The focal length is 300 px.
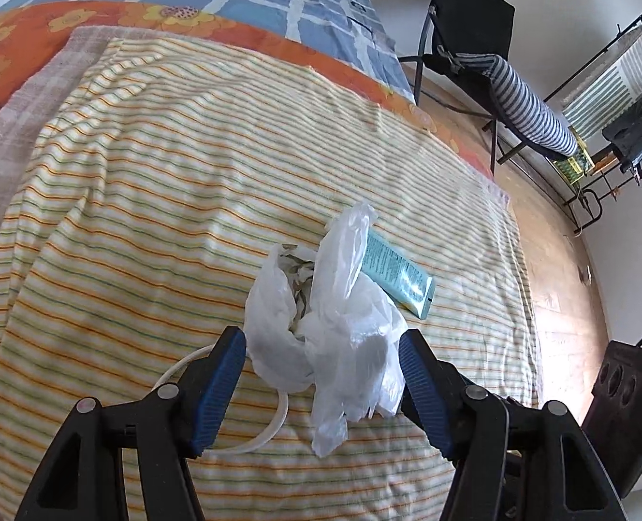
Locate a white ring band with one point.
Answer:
(266, 429)

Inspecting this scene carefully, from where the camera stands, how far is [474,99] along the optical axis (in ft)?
2.386

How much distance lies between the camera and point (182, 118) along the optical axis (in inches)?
7.21

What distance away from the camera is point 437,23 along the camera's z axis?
81.3 cm

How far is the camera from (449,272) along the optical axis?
261 millimetres

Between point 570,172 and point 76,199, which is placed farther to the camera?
point 570,172

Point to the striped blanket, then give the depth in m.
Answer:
[150, 184], 0.156 m

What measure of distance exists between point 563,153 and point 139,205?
1.232 meters

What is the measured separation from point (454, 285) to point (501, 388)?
12.8 centimetres

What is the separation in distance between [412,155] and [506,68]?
2.157 ft

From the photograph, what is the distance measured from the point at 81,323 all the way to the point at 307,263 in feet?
0.401

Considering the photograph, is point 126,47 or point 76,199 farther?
point 126,47

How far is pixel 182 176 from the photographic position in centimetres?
16.8

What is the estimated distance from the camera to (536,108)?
64.6 cm

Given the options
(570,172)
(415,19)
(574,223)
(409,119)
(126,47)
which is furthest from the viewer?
(574,223)

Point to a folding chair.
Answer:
(478, 49)

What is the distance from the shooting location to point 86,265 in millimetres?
122

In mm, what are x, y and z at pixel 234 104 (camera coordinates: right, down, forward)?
(-70, -127, 211)

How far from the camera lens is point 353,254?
138mm

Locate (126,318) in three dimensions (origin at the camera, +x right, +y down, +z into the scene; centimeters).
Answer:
(-9.8, 2.9, 12.5)
